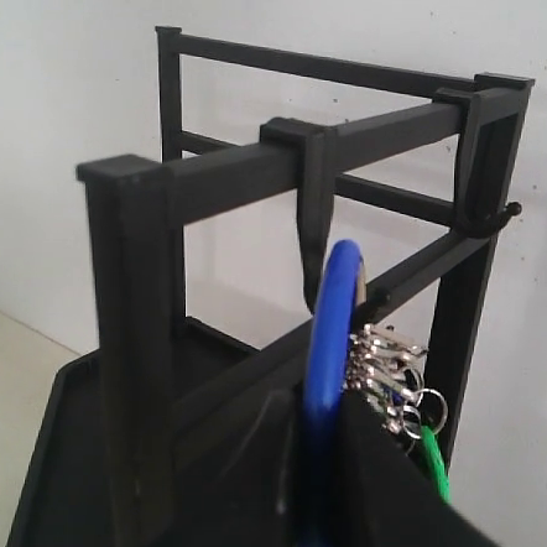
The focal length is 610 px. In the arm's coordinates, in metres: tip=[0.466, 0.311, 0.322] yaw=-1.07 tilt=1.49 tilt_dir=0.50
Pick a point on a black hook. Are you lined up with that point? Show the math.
Black hook: at (311, 236)
Spot straight below the gripper: (316, 433)
Error right in the picture ≈ -0.002 m
Error up in the picture ≈ 0.043 m
Picture right, in the arm's axes = (cos(yaw), sin(yaw)) = (cos(-1.07), sin(-1.07)) = (0.480, -0.877)
Picture up, in the arm's axes = (-sin(yaw), cos(yaw)) = (0.877, 0.480)
Move = error right * picture right + error up * picture up = -0.002 * (0.480, -0.877) + 0.043 * (0.877, 0.480) = (0.037, 0.022) m
Goal = tip + move = (0.466, 0.311) + (0.037, 0.022) = (0.503, 0.333) m
Distance to move = sqrt(0.037^2 + 0.022^2) = 0.043 m
Lined up (within 0.02 m)? 0.043 >= 0.02, so no
